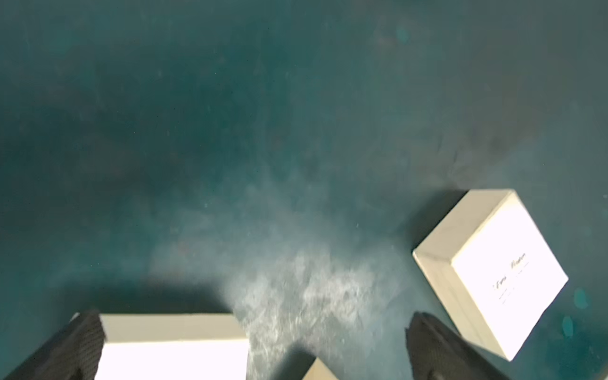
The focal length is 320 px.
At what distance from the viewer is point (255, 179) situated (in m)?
0.200

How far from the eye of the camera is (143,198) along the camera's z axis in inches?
6.75

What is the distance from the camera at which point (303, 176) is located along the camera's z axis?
0.214m

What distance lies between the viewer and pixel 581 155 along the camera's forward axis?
336mm

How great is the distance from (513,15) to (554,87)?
0.243 ft

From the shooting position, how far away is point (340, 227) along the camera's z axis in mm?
226

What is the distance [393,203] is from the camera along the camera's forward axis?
244 mm

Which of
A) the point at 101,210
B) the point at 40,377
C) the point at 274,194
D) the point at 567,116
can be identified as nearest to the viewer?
the point at 40,377

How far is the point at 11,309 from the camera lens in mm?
145

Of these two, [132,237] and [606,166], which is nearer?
[132,237]

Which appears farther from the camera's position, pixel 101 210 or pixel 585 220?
pixel 585 220

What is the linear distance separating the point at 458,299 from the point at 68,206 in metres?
0.252

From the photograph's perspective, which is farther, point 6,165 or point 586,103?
point 586,103

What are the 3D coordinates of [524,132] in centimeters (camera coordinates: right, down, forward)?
(18.9, -4.9, 30.4)

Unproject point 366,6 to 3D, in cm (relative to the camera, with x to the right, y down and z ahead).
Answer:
(4.6, -13.1, 23.7)

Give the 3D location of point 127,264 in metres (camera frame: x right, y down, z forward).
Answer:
(-0.098, 0.038, 0.168)

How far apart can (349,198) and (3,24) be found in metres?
0.228

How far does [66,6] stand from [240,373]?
0.678ft

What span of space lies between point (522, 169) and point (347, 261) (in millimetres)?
185

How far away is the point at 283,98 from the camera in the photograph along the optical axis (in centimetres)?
20.9

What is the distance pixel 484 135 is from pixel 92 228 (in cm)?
29.7

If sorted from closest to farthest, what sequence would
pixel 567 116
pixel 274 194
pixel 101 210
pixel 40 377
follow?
pixel 40 377 < pixel 101 210 < pixel 274 194 < pixel 567 116

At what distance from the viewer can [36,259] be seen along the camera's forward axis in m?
0.149
